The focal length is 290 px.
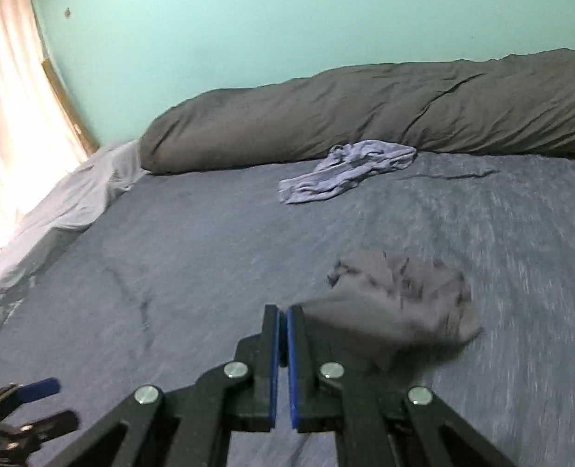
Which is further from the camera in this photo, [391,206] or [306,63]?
[306,63]

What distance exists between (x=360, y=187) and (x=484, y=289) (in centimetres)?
32.3

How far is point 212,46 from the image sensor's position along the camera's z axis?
37.09 inches

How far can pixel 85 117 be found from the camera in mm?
1459

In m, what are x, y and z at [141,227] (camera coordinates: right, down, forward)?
(-0.429, -0.021, 0.768)

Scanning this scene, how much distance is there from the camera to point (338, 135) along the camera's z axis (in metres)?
0.646

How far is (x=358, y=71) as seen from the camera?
65.9cm

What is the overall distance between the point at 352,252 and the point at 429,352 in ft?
0.649

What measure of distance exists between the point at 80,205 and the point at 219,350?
1.069m

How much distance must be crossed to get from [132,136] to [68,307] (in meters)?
1.184

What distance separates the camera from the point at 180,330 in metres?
0.401

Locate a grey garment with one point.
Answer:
[412,293]

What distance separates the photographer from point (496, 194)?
0.404 meters

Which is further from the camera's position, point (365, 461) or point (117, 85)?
point (117, 85)

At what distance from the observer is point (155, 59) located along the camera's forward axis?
1.044m

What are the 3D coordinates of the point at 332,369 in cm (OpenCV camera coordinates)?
(1.4, 4.2, 8.1)

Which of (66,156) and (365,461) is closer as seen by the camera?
(365,461)

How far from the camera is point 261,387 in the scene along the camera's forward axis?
7.6cm
